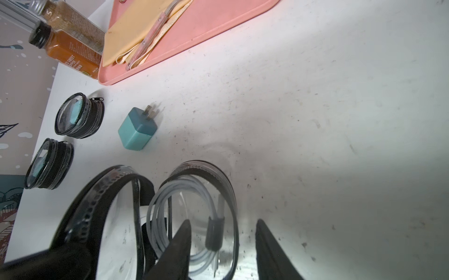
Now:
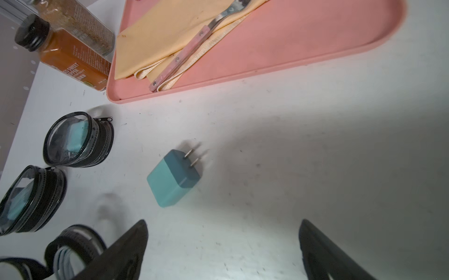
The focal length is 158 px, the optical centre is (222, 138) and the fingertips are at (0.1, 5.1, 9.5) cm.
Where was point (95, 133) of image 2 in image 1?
[88, 107]
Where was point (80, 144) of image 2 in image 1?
[77, 116]
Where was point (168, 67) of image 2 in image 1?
[138, 50]
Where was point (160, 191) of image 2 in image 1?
[125, 138]
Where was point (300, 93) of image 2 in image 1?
[224, 52]
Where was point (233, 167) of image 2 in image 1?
[178, 116]
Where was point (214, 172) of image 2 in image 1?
[166, 122]
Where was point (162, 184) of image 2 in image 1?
[127, 133]
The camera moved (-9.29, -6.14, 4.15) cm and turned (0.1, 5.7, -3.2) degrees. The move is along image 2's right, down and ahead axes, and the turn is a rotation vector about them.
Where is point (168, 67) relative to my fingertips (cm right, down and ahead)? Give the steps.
Same point in image 1: (138, 50)
Lens distortion: small
Corrected for the turn = (138, 50) rotated by (-0.1, -5.7, 3.2) degrees = (122, 40)
Disparity in x = 122 - 168 = -46 px
Pixels from centre = 122 - 222 = -100 px
Depth = (focal length * move right - pixels from centre * move ahead) / disparity = (158 * (-9.29) - (-100) * 4.15) / (-46) = (-1467.82 - (-415)) / (-46) = -1052.82 / (-46) = 22.9 cm
Right of the camera ~ -7.9 cm
Down from the camera ~ -9.6 cm
From the fingertips = (right, down, depth) - fingertips = (-7.9, -9.6, 22.9) - (0.1, 5.1, 9.5) = (-8.0, -14.7, 13.4) cm
Would the fingertips close on that exact spot? no
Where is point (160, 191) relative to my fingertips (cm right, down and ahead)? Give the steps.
Same point in image 1: (125, 138)
Lens distortion: small
Corrected for the turn = (125, 138) rotated by (-0.1, -5.7, 3.2) degrees = (102, 132)
Disparity in y = 132 - 191 = -59 px
Pixels from centre = 132 - 138 = -6 px
Depth = (focal length * move down - pixels from centre * move ahead) / disparity = (158 * (-6.14) - (-6) * 4.15) / (-59) = (-970.12 - (-24.9)) / (-59) = -945.22 / (-59) = 16.0 cm
Right of the camera ~ -6.3 cm
Down from the camera ~ 5.1 cm
From the fingertips = (right, down, depth) - fingertips = (-6.3, 5.1, 16.0) - (0.1, 5.1, 9.5) = (-6.4, 0.0, 6.5) cm
Would the fingertips close on that exact spot? no
